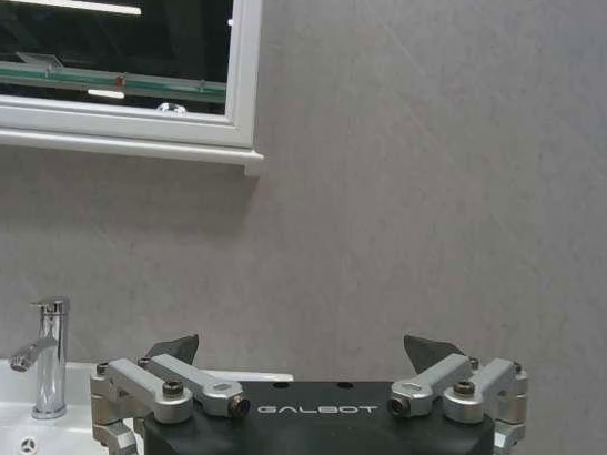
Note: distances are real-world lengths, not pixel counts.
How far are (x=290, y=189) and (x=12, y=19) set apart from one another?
53.8cm

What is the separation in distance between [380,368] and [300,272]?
0.238 m

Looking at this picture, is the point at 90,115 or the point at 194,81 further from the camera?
the point at 194,81

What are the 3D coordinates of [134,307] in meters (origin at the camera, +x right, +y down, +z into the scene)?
(-0.306, 0.146, 0.761)

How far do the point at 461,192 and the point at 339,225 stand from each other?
25.4 cm

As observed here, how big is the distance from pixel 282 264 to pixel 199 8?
0.468 m

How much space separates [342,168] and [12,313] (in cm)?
65.4

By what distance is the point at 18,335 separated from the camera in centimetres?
72.8

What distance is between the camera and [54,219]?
2.472 ft

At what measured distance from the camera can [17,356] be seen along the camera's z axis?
1.847 feet

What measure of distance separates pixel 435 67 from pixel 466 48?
0.257 ft

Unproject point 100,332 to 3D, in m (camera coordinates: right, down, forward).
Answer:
(-0.365, 0.188, 0.749)

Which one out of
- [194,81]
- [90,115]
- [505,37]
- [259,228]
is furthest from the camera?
[505,37]

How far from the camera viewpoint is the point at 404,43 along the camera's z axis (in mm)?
877

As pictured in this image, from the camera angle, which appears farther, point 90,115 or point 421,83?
point 421,83

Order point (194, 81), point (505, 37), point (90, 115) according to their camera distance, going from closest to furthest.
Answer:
point (90, 115), point (194, 81), point (505, 37)

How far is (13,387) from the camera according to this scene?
69.3 cm

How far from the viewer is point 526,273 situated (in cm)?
87.4

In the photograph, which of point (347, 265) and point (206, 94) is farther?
point (347, 265)

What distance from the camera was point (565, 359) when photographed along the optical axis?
0.871 m

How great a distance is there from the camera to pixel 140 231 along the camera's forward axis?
0.773 metres

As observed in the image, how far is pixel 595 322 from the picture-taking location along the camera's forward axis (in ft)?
2.907

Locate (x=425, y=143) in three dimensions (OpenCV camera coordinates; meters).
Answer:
(0.237, -0.163, 0.866)
